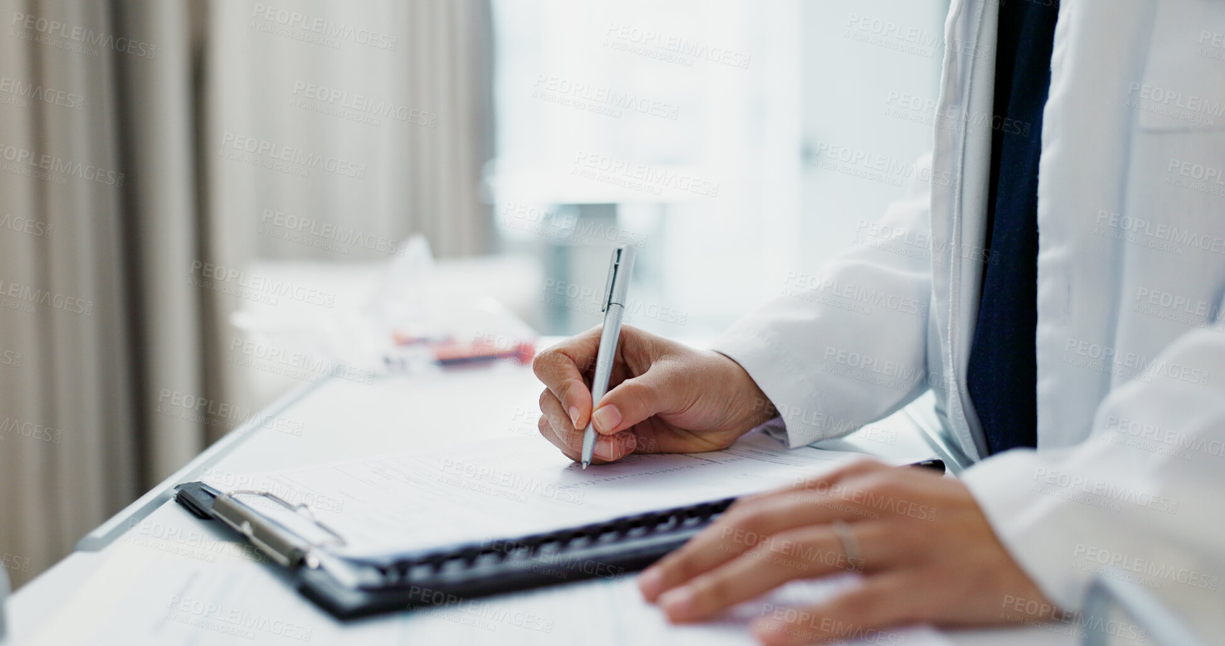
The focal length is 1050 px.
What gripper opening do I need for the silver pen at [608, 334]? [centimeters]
1.1 cm
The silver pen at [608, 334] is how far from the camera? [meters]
0.579 m
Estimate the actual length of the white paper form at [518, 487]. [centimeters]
30.8 cm
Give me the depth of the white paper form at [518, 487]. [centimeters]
50.5 cm
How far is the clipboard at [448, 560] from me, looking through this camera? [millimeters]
411 mm
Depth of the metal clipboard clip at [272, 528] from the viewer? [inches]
17.4 in
